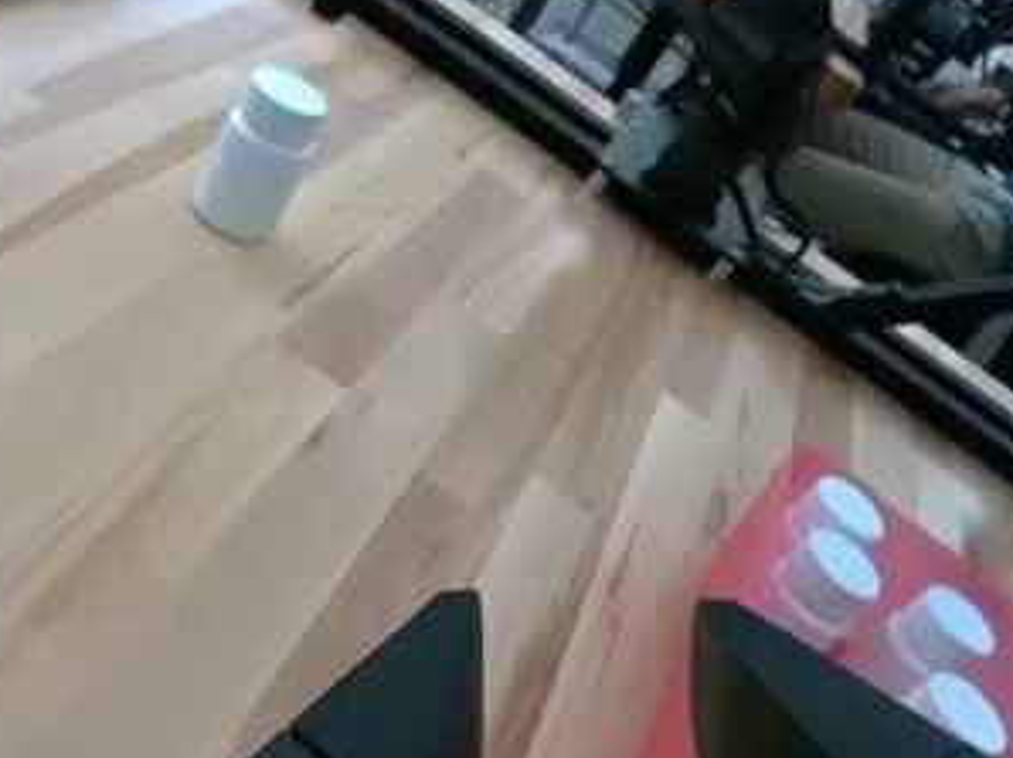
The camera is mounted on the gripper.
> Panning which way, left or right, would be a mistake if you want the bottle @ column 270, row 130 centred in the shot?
right
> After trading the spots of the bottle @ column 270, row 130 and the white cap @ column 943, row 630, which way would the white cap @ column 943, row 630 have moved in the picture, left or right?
left
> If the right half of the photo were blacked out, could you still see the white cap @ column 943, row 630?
no
